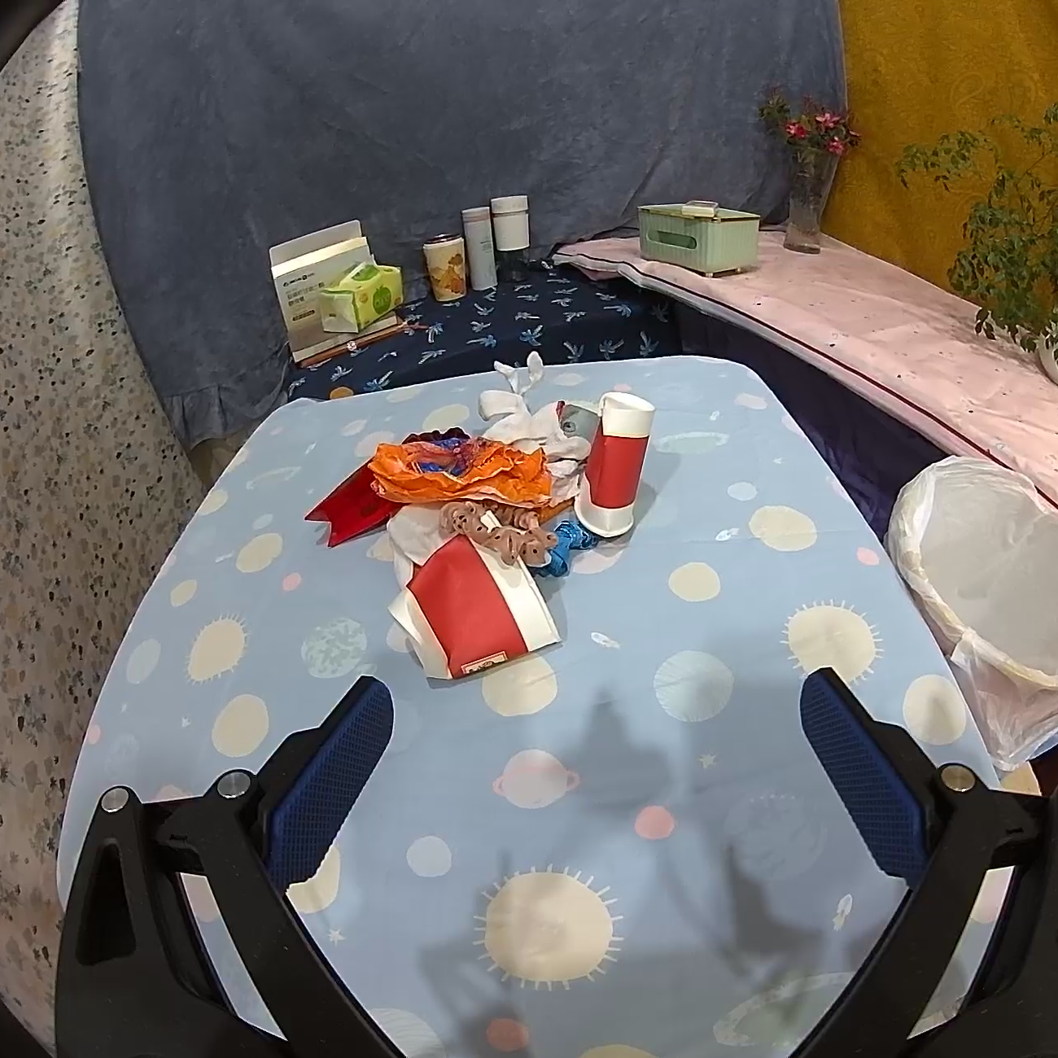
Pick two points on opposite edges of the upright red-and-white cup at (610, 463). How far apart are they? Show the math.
Real size ≈ 3.9 cm
Opposite edges: (586, 459), (642, 470)
Size in pixels = √((642 − 586)² + (470 − 459)²) = 57 px
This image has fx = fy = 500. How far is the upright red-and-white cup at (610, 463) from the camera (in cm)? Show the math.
Depth = focal length × real size ÷ size in pixels = 500 × 3.9 ÷ 57 = 34.2 cm
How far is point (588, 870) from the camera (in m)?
0.202
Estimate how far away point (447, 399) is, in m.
0.547
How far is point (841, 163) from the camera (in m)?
0.904
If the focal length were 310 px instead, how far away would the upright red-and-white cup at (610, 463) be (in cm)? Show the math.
Depth = focal length × real size ÷ size in pixels = 310 × 3.9 ÷ 57 = 21.2 cm
